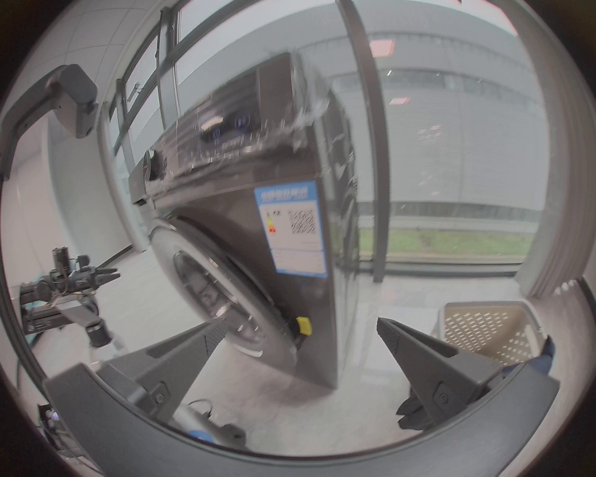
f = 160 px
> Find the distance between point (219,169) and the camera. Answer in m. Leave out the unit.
0.152
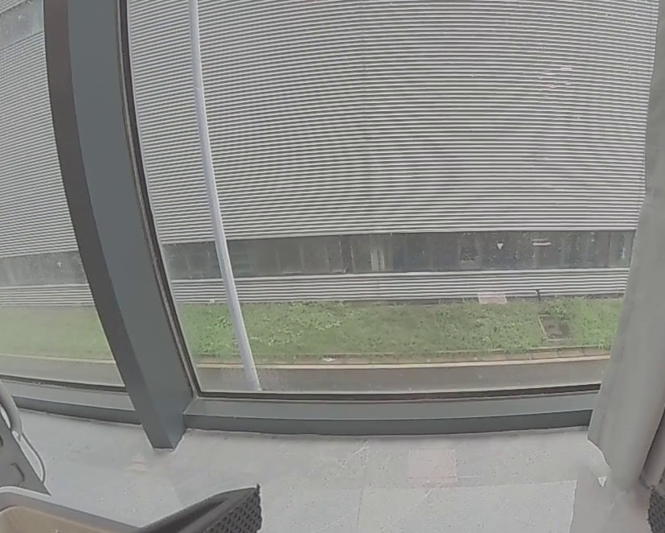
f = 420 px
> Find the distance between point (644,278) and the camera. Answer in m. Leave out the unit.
0.528
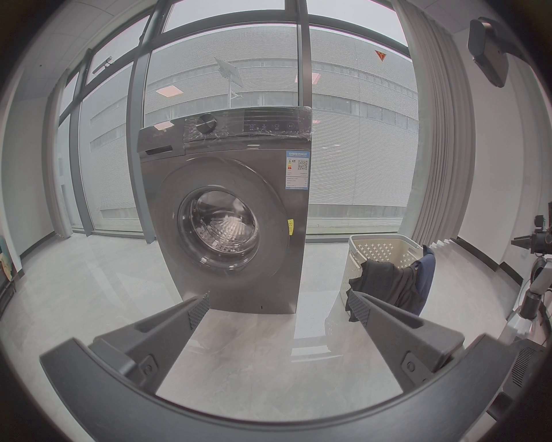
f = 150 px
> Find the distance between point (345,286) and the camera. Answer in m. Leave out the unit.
0.681
